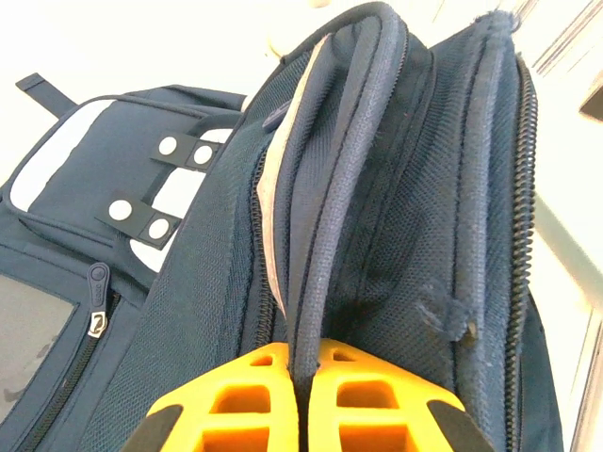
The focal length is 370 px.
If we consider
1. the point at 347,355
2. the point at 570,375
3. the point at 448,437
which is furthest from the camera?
the point at 570,375

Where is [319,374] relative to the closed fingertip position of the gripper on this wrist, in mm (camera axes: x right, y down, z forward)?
(2, -5, -21)

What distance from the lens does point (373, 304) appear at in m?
0.09

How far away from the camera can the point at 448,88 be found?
8.4 centimetres

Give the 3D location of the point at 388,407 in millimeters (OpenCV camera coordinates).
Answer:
(16, 33, 67)

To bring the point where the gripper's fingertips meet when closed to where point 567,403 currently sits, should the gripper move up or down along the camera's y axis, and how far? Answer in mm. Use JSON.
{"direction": "down", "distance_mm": 124}

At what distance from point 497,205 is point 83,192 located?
0.28m

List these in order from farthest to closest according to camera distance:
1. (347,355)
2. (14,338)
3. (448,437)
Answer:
(14,338) → (347,355) → (448,437)

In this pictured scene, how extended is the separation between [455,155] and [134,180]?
0.850ft

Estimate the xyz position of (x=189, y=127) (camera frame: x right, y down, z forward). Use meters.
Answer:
(-0.091, -0.082, 0.309)

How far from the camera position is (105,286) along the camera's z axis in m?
0.24

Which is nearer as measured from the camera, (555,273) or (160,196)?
(160,196)

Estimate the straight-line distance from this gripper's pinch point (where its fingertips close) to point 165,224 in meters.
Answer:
0.20

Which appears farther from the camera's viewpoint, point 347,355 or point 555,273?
point 555,273

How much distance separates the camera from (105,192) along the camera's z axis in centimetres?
27.3

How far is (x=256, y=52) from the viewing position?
1.486 feet

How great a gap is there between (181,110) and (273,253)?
0.862ft

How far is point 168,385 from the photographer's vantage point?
0.399ft

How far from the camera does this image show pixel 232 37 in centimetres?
45.9

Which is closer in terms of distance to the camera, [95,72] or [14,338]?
[14,338]

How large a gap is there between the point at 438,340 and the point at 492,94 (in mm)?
51

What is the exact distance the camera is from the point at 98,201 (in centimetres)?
26.9

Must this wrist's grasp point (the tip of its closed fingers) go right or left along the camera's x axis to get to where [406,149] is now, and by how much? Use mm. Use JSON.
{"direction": "right", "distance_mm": 23}

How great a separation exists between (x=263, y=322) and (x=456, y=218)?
57 millimetres

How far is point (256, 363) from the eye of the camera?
0.08 meters

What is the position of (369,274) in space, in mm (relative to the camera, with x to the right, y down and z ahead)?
(17, 11, 88)

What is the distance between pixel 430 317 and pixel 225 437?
43mm
